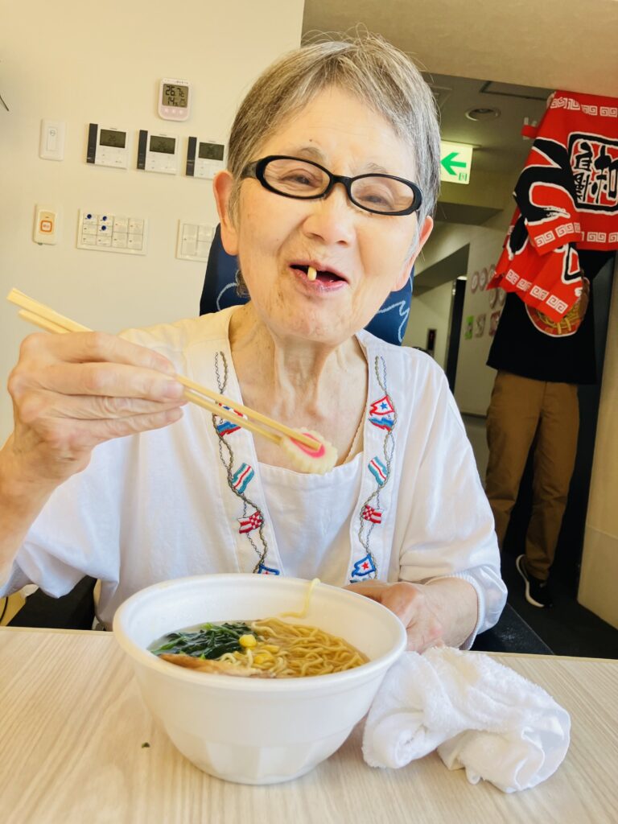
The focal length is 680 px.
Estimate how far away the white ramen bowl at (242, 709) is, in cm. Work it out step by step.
Opposite edges: (114, 636), (405, 636)
Physical span ≈ 22.4 cm
Span in the image = 405 - 114 = 291 px
Distance = focal length × physical span / span in the image = 680 × 22.4 / 291 = 52.3 cm
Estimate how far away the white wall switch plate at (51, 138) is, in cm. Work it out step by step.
Opposite edges: (53, 121), (50, 160)
Physical span ≈ 15.6 cm
Span in the image = √((53 - 50)² + (160 - 121)²) = 39 px
Distance = focal length × physical span / span in the image = 680 × 15.6 / 39 = 272.0 cm
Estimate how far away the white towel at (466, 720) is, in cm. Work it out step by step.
Opposite edges: (370, 707), (569, 745)
Physical span ≈ 18.5 cm
Span in the image = √((569 - 370)² + (745 - 707)²) = 203 px
Distance = focal length × physical span / span in the image = 680 × 18.5 / 203 = 62.0 cm
